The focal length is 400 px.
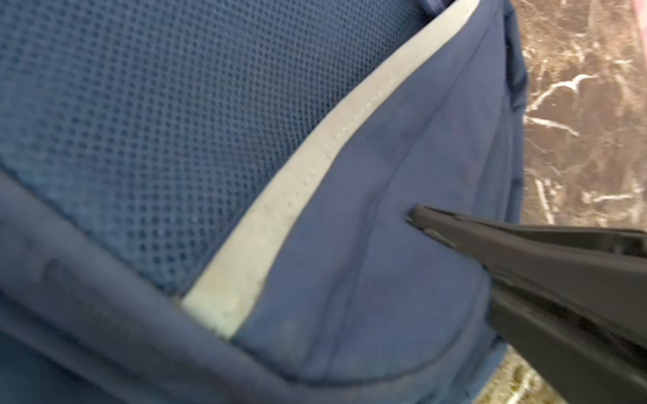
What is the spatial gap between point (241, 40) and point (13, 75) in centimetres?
4.7

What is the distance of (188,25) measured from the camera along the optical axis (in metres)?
0.086

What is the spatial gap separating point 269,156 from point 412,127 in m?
0.057

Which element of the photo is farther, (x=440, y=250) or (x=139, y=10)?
(x=440, y=250)

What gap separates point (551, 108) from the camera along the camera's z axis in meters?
0.360

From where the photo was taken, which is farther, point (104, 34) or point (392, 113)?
point (392, 113)

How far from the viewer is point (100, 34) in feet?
0.237

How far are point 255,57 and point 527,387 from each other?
0.315 m

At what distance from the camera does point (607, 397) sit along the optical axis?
0.086 meters

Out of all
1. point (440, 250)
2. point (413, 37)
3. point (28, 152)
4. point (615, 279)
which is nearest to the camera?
point (28, 152)

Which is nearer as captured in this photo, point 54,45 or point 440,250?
point 54,45

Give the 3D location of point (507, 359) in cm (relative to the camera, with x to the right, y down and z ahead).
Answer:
(13.3, 10.6, 29.8)

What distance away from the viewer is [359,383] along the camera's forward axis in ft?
0.288

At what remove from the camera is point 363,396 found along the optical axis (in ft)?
0.282

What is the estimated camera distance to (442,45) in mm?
143

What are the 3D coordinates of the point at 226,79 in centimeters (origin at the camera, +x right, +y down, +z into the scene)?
(-2.3, -2.7, 9.2)

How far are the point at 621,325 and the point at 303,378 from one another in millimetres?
67

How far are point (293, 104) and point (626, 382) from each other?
94mm

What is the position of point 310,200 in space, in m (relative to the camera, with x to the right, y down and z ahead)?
(-0.003, -0.001, 0.097)

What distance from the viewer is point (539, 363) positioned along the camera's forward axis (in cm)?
9.4

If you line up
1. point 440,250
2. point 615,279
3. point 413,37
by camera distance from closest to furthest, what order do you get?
point 615,279 → point 440,250 → point 413,37

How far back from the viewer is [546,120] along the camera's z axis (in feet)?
1.165

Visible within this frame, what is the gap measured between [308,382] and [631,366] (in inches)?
2.68
